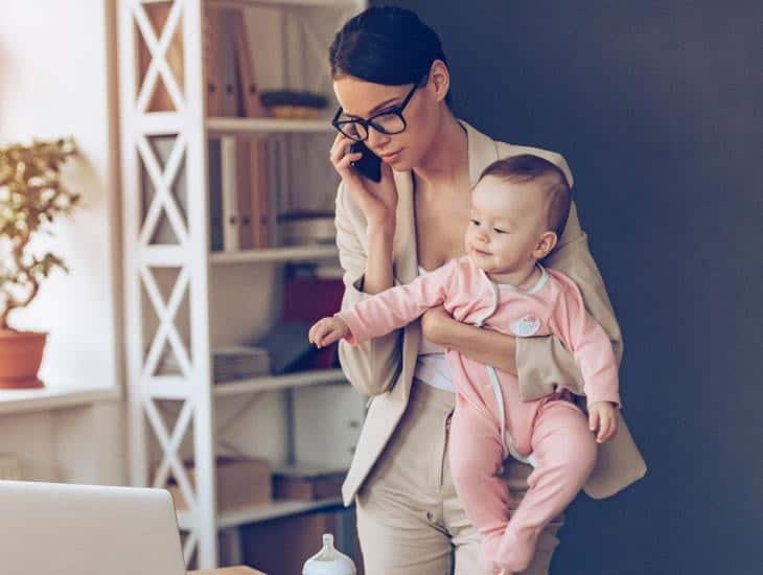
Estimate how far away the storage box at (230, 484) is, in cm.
427.7
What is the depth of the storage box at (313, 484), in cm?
437.1
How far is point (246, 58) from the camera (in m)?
4.234
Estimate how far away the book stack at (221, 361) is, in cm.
419.5
